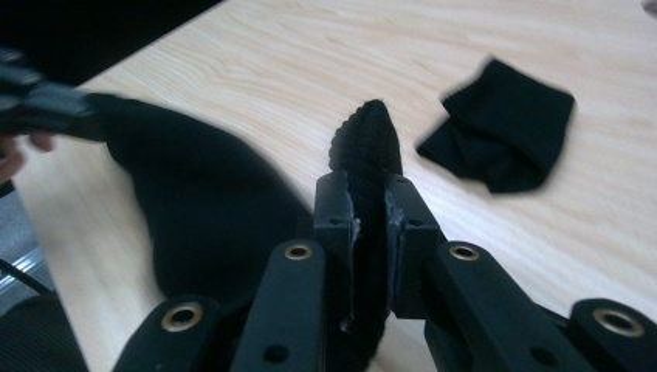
How far is the spot at pixel (279, 155) from the spot at pixel (126, 303), in centimeters? -> 15.3 cm.
How far is the spot at pixel (417, 329) from the spot at pixel (502, 247), in centimeters? -> 7.0 cm.
How far is the spot at pixel (589, 146) from the spot at pixel (634, 93), in centimeters? -> 6.7 cm.
